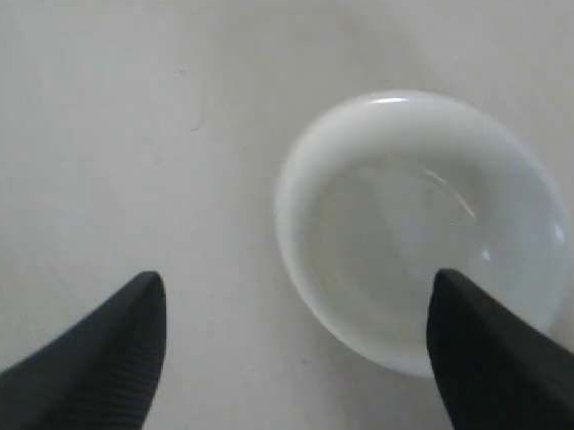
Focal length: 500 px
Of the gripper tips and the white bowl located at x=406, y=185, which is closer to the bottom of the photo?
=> The gripper tips
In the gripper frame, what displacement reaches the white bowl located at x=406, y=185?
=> 61 millimetres to the right, then 32 millimetres down, then 158 millimetres forward
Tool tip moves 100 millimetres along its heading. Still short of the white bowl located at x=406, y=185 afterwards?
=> Yes
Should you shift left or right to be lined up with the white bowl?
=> Right
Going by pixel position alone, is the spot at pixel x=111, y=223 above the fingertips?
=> Yes
